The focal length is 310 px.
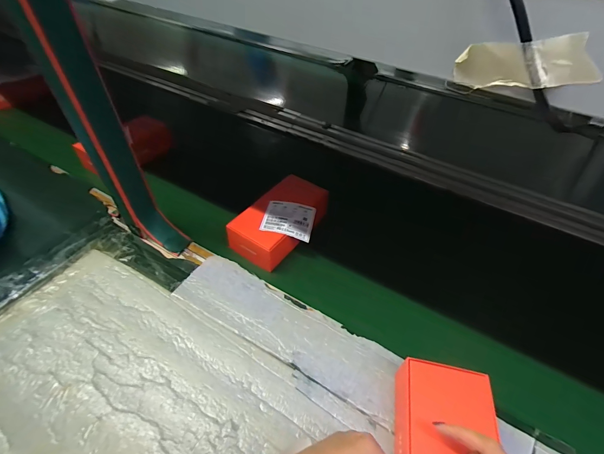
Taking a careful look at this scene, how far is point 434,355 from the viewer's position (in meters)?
0.46

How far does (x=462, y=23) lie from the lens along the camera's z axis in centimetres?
17.2

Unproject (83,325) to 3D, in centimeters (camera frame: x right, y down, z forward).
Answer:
(-29.1, 13.1, 41.6)

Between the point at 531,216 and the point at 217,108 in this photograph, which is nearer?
the point at 531,216

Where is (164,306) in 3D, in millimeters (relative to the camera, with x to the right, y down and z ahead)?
(-195, 113, 443)

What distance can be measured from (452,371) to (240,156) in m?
0.87

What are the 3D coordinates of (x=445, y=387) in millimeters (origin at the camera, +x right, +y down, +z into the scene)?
(157, 175, 336)

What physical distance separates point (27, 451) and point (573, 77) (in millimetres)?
554

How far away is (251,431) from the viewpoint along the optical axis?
0.35m

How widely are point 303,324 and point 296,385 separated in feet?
0.26

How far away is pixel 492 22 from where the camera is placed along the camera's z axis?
6.38 inches

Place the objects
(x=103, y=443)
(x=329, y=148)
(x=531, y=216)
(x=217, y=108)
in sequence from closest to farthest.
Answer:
(x=103, y=443) < (x=531, y=216) < (x=329, y=148) < (x=217, y=108)

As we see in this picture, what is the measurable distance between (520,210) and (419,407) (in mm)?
478

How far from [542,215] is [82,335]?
79.9 cm

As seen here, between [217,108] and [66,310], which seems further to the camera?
[217,108]

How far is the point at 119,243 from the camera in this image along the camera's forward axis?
510 millimetres

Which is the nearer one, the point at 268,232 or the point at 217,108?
the point at 268,232

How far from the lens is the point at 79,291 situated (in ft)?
1.47

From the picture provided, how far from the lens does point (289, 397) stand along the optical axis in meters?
0.37

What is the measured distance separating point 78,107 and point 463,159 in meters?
0.76

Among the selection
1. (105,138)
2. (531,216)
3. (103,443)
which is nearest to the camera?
(103,443)

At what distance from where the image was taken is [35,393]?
1.190 ft

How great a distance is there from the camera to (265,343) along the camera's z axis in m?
0.42
